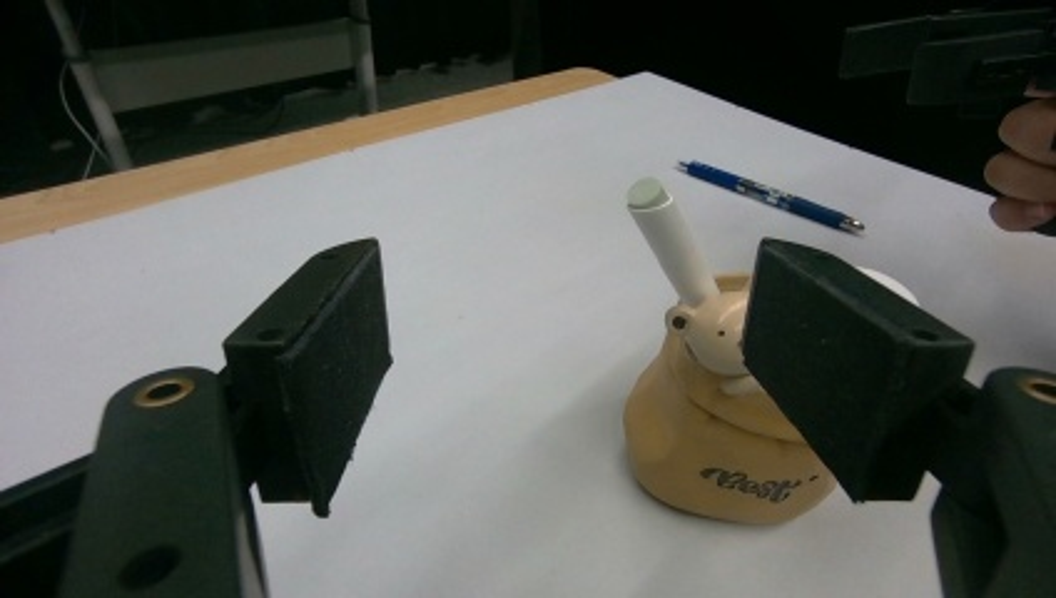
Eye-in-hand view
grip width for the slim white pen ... 0.012 metres
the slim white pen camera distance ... 0.153 metres
